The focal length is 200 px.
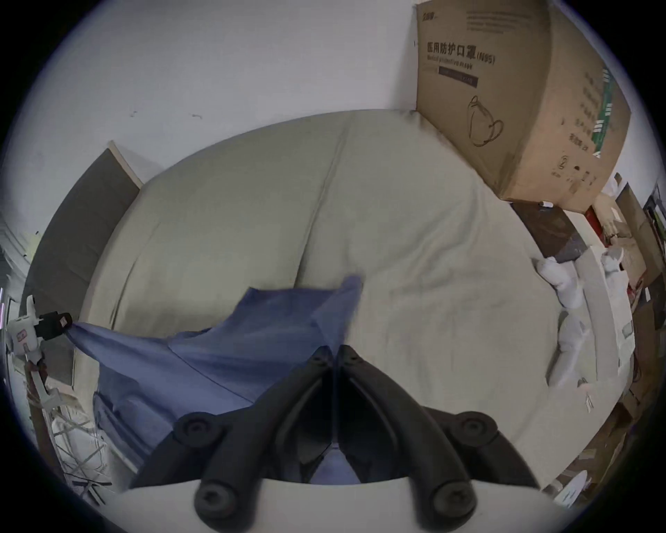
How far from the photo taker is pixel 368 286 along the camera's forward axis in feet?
0.87

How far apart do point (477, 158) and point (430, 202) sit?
9.33 inches

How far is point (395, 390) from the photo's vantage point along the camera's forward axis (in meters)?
0.07

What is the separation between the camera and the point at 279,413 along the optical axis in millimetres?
51

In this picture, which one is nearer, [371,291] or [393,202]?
[371,291]

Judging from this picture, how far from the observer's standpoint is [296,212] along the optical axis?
358mm

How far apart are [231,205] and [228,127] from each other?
59.4 centimetres

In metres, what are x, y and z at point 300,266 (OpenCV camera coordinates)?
(-0.049, -0.001, 0.295)

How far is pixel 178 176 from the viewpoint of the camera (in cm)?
62.2

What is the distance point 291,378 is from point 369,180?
394mm

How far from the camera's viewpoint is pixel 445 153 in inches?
16.76

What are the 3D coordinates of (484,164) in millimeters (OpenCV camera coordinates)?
(365, -247, 342)

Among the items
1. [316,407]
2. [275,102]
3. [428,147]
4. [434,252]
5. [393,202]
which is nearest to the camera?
[316,407]

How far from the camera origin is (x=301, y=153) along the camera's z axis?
0.48 metres

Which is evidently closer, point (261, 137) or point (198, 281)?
point (198, 281)

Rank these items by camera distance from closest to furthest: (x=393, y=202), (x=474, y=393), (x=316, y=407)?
(x=316, y=407), (x=474, y=393), (x=393, y=202)

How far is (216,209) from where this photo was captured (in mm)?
412

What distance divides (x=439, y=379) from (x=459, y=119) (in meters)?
0.62

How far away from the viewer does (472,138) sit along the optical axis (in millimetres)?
349

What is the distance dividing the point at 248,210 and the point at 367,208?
0.25 metres

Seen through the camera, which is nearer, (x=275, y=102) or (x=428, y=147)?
(x=428, y=147)

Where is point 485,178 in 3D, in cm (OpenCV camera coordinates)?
(36.7, -21.1, 34.9)

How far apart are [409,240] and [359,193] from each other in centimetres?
14.2
